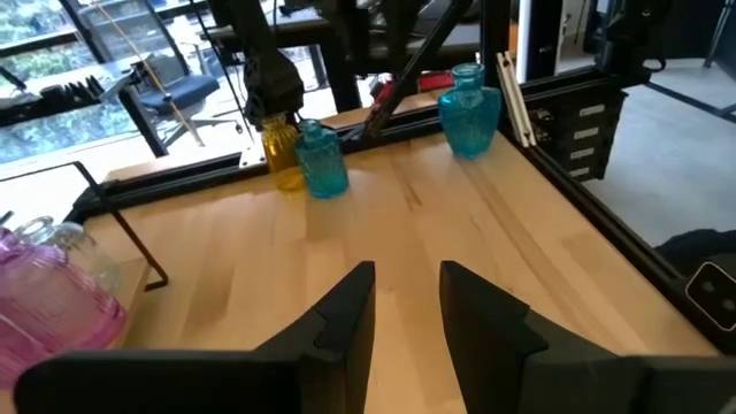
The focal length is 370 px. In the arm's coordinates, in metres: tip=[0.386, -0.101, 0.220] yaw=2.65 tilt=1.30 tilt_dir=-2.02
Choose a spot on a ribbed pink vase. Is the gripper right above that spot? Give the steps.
Ribbed pink vase: pixel (62, 316)
Spot straight below the gripper: below the image
Gap right in the image: about -0.299 m
Gap up in the image: about 0.125 m
Image right, in the arm's axes = (cos(yaw), sin(yaw)) = (cos(2.65), sin(2.65)) = (-0.882, 0.472)
Image up, in the arm's axes = (-sin(yaw), cos(yaw)) = (-0.472, -0.882)
Move = gap right * image right + gap up * image up = -0.299 * (-0.882, 0.472) + 0.125 * (-0.472, -0.882) = (0.205, -0.251) m
Target = tip + move = (0.386, -0.101) + (0.205, -0.251) = (0.591, -0.352) m
Length of the move = sqrt(0.205^2 + (-0.251)^2) = 0.324 m
Lined up (within 0.02 m)? 0.324 >= 0.02, so no
